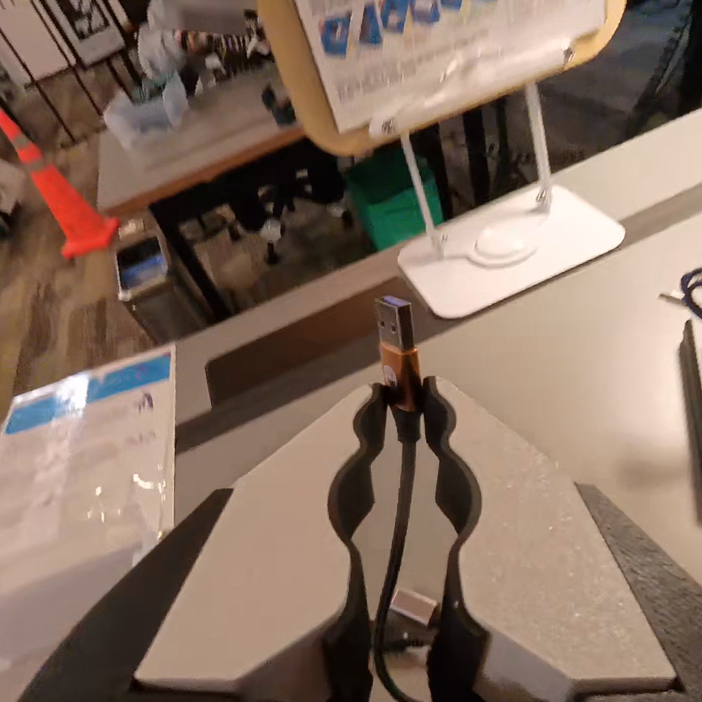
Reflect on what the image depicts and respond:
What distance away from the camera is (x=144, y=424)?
1.946 feet

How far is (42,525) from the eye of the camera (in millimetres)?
522

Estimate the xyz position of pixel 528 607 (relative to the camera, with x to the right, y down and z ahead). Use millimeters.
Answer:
(25, 36, 66)

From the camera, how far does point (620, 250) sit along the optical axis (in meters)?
0.560

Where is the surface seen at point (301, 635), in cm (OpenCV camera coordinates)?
(-0.6, 3.8, 6.5)

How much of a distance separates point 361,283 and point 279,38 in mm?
249

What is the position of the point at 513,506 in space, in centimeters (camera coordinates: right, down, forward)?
(2.8, 2.7, 8.5)

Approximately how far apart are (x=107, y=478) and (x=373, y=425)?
0.507 metres

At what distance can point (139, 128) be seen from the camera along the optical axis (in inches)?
79.08

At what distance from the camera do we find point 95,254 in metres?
3.370

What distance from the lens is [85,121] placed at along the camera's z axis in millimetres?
5452

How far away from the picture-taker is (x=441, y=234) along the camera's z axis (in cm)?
67.9

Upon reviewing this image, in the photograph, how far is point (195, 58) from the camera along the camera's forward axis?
7.091ft

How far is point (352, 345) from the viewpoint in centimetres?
58.5
